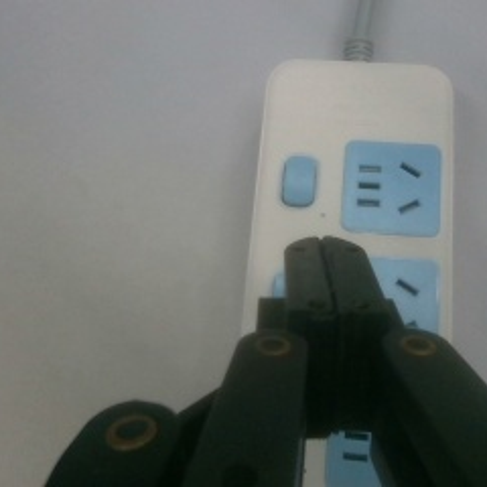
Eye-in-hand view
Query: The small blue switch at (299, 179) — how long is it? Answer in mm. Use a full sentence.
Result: Judging from the image, the small blue switch at (299, 179) is about 18 mm long.
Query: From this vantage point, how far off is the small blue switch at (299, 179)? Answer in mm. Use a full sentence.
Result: The range from the camera to the small blue switch at (299, 179) is 158 mm.
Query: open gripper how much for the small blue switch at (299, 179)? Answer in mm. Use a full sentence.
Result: From the image, the width of the small blue switch at (299, 179) is estimated at 12 mm.
